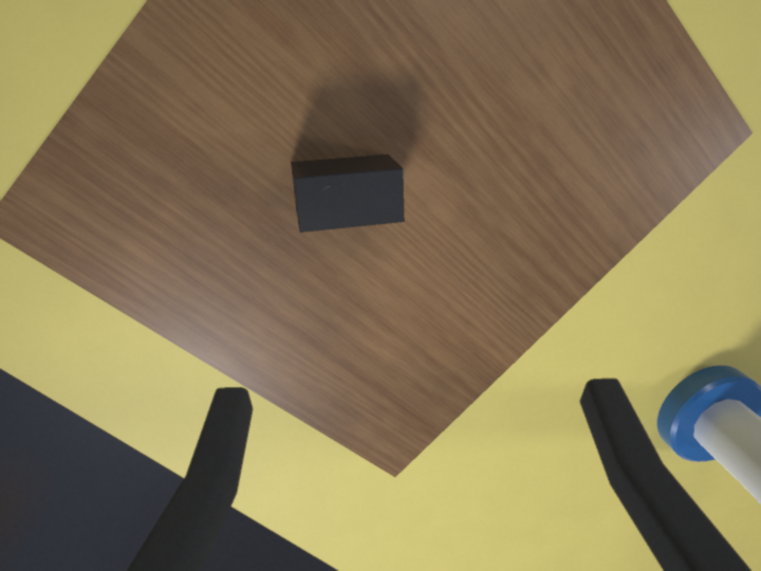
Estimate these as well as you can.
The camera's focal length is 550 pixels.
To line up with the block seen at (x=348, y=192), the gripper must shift left.
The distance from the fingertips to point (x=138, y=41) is 0.26 m.
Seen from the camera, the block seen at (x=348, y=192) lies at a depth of 0.30 m.
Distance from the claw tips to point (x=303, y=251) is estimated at 0.23 m.
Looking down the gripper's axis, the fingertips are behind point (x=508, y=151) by 0.24 m.
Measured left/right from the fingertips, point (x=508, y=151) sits 0.08 m right.
